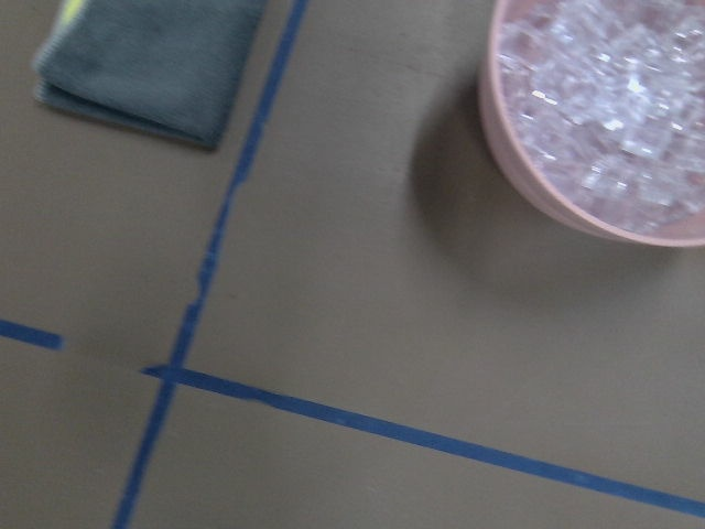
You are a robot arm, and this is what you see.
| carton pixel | No carton in view. |
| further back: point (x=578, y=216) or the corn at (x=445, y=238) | Corn not found. |
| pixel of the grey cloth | (x=154, y=60) |
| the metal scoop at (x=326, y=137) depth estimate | No metal scoop in view. |
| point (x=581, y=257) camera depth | 358 mm. |
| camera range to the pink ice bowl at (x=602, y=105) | 329 mm. |
